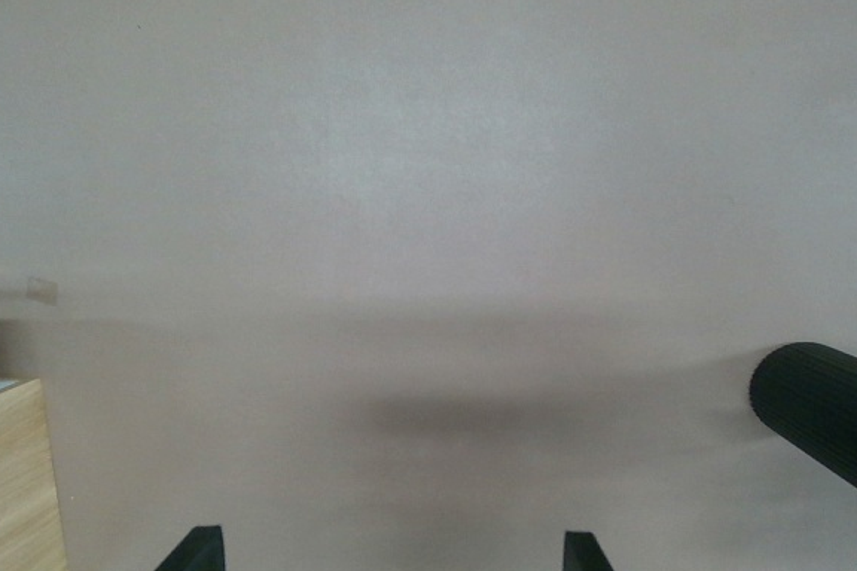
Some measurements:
the dark cylinder lateral displacement relative to the gripper: Right: 13 inches.
jaw tips to the dark cylinder forward along the approach axis: 11 inches.
